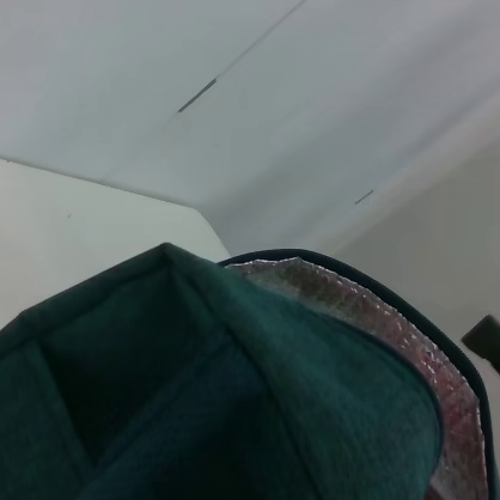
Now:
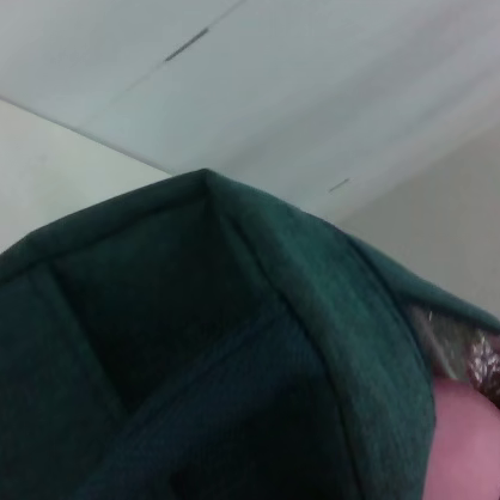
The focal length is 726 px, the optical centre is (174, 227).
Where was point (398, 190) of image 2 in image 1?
[427, 194]
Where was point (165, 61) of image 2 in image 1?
[178, 112]
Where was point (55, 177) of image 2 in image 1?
[82, 232]
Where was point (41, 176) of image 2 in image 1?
[69, 234]
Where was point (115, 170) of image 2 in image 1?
[139, 214]
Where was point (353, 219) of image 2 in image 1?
[383, 226]
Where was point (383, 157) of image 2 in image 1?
[406, 166]
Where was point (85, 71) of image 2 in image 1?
[103, 131]
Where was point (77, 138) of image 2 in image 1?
[101, 189]
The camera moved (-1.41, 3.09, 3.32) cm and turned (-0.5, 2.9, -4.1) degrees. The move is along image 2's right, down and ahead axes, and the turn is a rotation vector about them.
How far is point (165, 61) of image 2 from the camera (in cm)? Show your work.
Match in image 1: (178, 112)
Lens distortion: small
Corrected for the turn = (178, 112) rotated by (0.5, -2.9, 4.1) degrees = (150, 105)
Disparity in y = 105 − 61 = 44 px
Pixels from centre = 105 − 227 = -122 px
Depth = (focal length × move down − pixels from centre × move ahead) ÷ disparity = (726 × 3.09 − (-122) × 3.32) ÷ 44 = (2243.34 − (-405.04)) ÷ 44 = 2648.38 ÷ 44 = 60.2 cm
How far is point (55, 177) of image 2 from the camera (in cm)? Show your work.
Match in image 1: (82, 232)
Lens distortion: small
Corrected for the turn = (82, 232) rotated by (0.5, -2.9, 4.1) degrees = (45, 218)
Disparity in y = 218 − 177 = 41 px
Pixels from centre = 218 − 227 = -9 px
Depth = (focal length × move down − pixels from centre × move ahead) ÷ disparity = (726 × 3.09 − (-9) × 3.32) ÷ 41 = (2243.34 − (-29.88)) ÷ 41 = 2273.22 ÷ 41 = 55.4 cm
